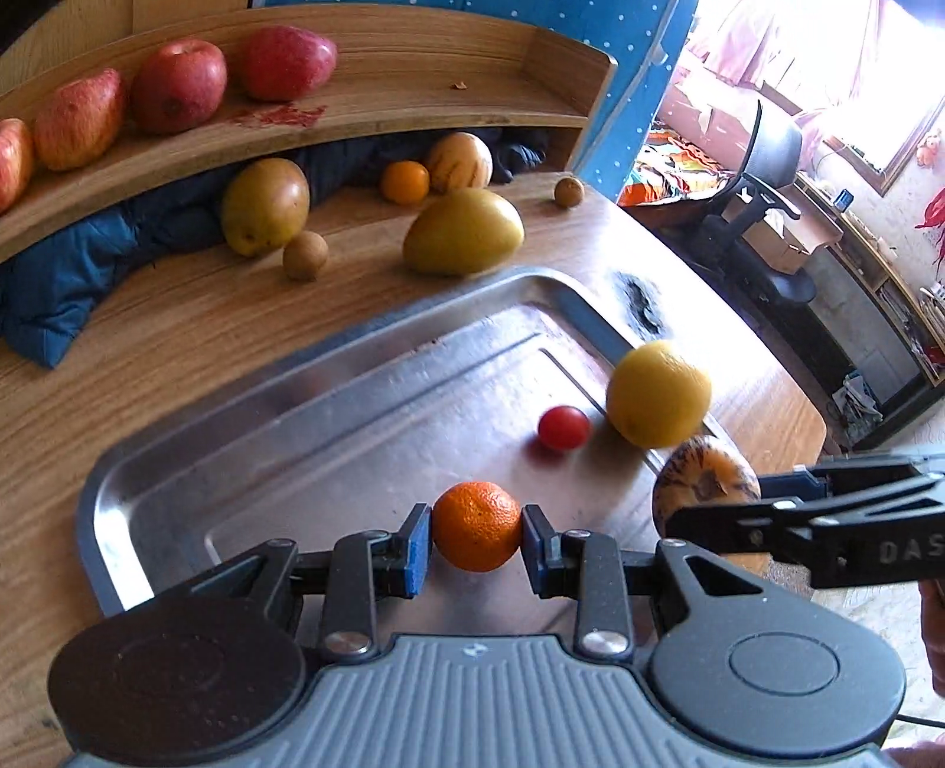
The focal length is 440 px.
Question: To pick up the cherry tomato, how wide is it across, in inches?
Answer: Around 1.0 inches, I'd say.

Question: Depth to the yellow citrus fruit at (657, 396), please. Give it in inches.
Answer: Its depth is about 7.6 inches.

